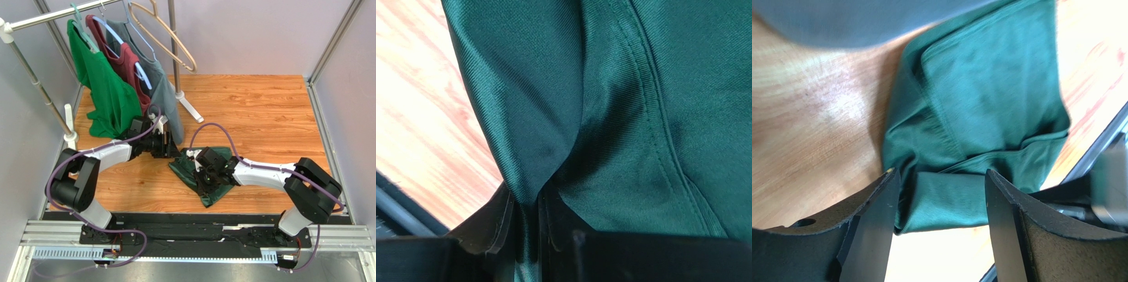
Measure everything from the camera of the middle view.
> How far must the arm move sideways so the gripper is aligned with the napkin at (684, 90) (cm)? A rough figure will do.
6 cm to the right
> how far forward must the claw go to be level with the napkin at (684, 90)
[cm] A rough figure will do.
1 cm
